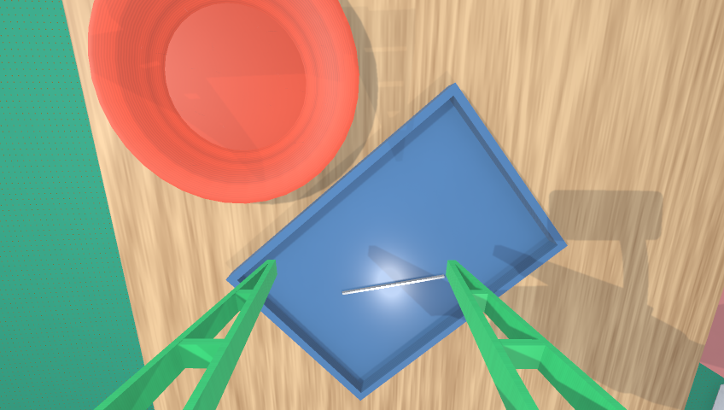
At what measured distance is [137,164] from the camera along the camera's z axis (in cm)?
19.7

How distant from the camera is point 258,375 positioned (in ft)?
0.802

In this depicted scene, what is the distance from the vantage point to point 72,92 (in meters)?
0.807

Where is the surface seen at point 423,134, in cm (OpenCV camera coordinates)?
(4.5, -5.1, 20.3)

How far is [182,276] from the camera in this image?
21.9cm

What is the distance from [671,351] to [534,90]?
291 millimetres

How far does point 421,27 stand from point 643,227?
24.6 cm

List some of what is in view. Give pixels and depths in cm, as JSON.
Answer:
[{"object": "plate", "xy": [226, 90], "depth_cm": 18.6}, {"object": "tray", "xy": [400, 240], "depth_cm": 22.1}]

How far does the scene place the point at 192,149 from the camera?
0.621 feet

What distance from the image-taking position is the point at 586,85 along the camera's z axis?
0.206 m

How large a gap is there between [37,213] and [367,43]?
1238mm

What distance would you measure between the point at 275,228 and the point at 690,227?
1.143 ft

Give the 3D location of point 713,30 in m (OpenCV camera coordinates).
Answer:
(0.255, -0.126, 0.203)

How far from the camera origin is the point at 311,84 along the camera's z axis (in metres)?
0.187

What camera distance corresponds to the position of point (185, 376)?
9.43 inches

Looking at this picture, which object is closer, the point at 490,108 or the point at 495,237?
the point at 490,108

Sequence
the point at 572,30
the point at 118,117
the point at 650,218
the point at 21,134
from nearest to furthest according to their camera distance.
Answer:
the point at 118,117 < the point at 572,30 < the point at 650,218 < the point at 21,134

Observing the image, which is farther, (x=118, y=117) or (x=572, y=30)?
(x=572, y=30)
